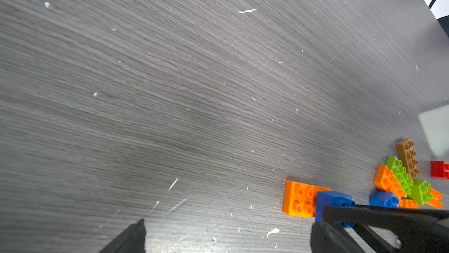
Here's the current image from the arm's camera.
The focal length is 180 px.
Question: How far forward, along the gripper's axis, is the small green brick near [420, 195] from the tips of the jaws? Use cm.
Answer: 17 cm

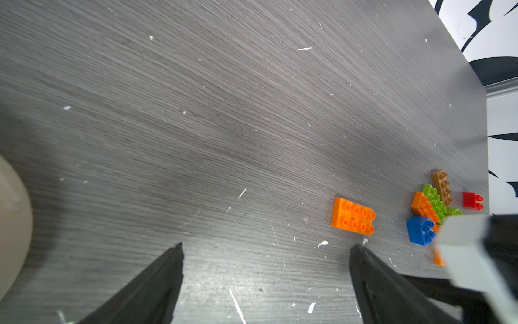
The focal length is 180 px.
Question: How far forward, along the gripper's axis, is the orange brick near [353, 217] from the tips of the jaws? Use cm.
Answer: 10 cm

